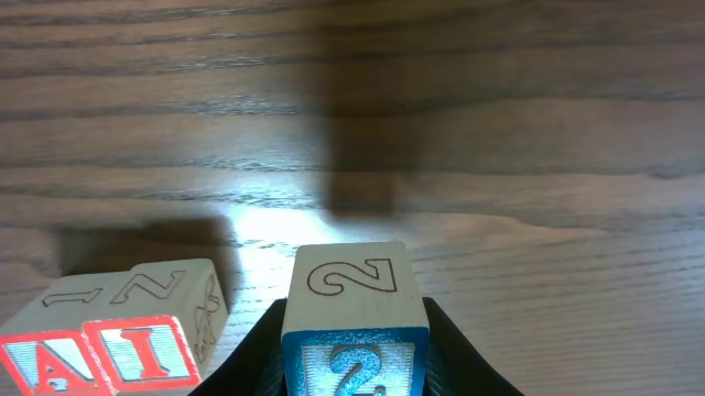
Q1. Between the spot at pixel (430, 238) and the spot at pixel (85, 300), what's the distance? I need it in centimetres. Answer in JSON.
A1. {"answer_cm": 11.8}

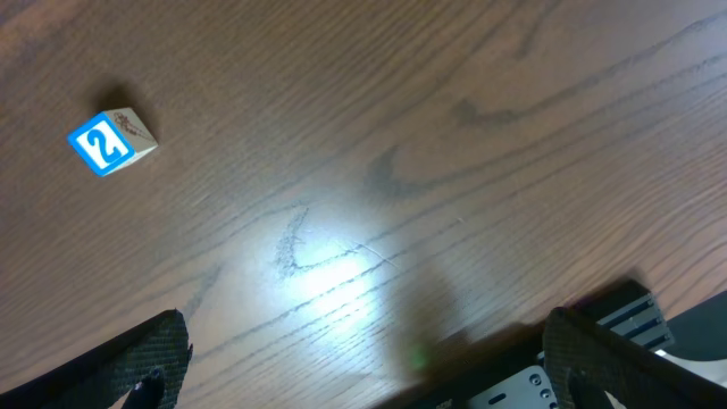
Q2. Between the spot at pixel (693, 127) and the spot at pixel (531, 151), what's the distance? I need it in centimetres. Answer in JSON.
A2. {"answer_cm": 12.0}

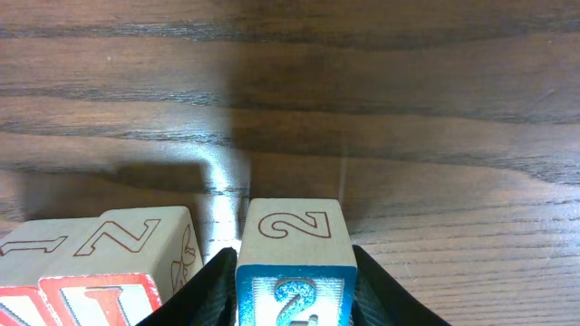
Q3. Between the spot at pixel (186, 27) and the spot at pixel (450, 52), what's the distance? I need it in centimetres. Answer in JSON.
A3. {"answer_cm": 7.1}

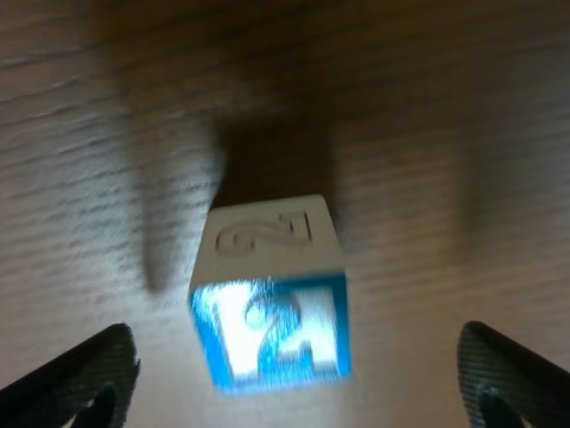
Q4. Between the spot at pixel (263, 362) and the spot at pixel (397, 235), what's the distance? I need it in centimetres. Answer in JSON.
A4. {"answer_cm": 4.9}

